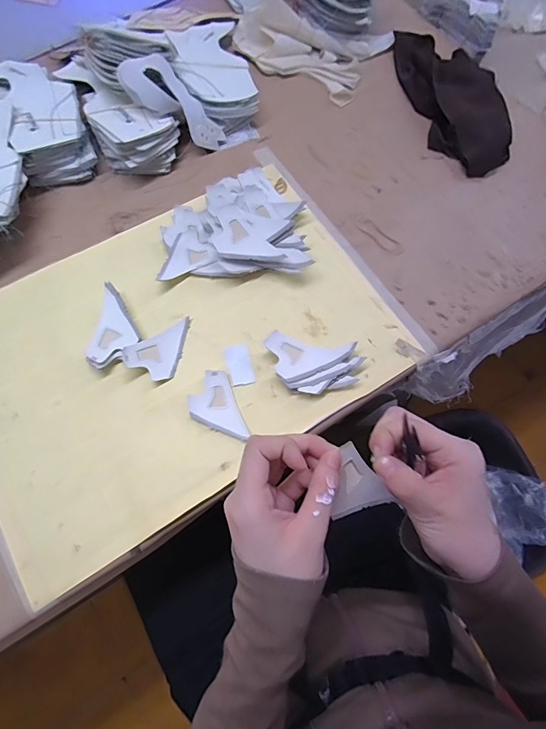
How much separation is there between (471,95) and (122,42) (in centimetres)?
43.4

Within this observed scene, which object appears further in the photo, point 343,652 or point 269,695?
point 343,652

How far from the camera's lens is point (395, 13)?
646mm

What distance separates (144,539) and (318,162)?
48.1 cm

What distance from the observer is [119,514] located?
1.195ft

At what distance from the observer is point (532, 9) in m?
0.677

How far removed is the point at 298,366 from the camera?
399 mm

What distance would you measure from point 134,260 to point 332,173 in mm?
273

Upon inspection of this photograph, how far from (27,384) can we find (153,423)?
13.8 cm

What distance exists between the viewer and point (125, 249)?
1.460 feet

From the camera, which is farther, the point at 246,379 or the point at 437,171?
the point at 437,171

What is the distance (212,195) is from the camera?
43.1 cm

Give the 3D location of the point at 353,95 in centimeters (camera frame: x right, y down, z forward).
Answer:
(11.3, -37.6, 54.4)

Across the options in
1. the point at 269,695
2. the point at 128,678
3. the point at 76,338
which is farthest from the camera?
the point at 128,678

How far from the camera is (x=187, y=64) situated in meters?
0.501

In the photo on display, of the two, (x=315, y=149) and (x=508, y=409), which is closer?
(x=315, y=149)

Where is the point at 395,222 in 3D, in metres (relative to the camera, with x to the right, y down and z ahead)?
(0.149, -0.172, 0.474)

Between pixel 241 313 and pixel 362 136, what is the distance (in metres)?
0.310

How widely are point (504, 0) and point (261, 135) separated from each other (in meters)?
0.543

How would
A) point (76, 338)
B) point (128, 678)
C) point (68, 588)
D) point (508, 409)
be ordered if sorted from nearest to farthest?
point (68, 588) < point (76, 338) < point (128, 678) < point (508, 409)

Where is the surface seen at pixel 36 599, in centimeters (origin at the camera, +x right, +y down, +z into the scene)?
(-20.3, 20.1, 33.3)

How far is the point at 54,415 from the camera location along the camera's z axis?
1.284ft

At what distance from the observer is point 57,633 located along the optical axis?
90.0cm
